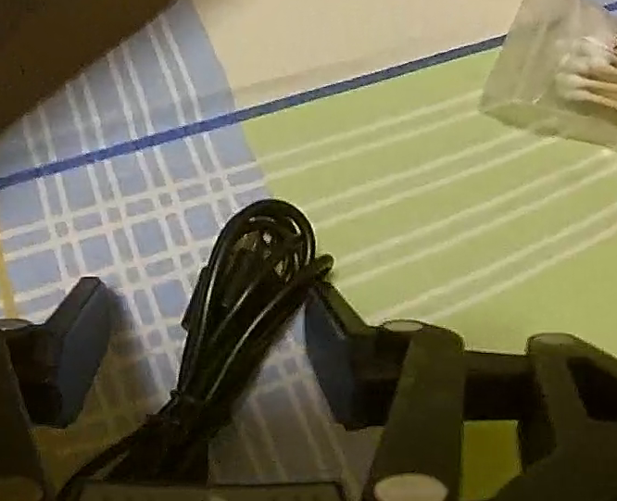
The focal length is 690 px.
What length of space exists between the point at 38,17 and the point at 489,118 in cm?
13.6

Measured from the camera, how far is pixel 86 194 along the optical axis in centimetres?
17.6

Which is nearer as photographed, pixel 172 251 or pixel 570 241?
pixel 172 251

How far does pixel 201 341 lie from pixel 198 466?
29 millimetres

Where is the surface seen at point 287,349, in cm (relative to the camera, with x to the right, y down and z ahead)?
(-0.5, 2.4, 16.8)

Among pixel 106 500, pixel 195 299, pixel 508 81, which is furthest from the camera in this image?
pixel 508 81

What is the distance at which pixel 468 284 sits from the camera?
186 mm

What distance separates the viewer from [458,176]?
19.9 centimetres

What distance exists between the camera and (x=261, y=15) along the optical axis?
0.681 feet

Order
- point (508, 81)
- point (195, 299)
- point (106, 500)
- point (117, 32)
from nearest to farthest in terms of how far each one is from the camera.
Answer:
1. point (106, 500)
2. point (195, 299)
3. point (117, 32)
4. point (508, 81)

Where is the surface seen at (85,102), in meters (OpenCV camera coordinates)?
(-0.063, -0.041, 0.186)

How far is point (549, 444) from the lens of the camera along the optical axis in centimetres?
7.6

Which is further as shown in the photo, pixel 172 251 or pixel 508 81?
pixel 508 81

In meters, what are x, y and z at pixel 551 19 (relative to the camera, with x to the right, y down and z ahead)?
(0.086, -0.076, 0.219)

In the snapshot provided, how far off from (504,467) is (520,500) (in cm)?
10.8

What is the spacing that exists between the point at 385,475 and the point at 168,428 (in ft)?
0.28

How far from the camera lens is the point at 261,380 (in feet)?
0.54

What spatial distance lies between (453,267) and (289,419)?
0.06 m

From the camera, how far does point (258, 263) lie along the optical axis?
16.1 centimetres

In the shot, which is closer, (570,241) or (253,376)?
(253,376)

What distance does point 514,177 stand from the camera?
202 millimetres

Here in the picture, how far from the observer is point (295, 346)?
0.17 meters

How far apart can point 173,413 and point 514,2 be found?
181 millimetres
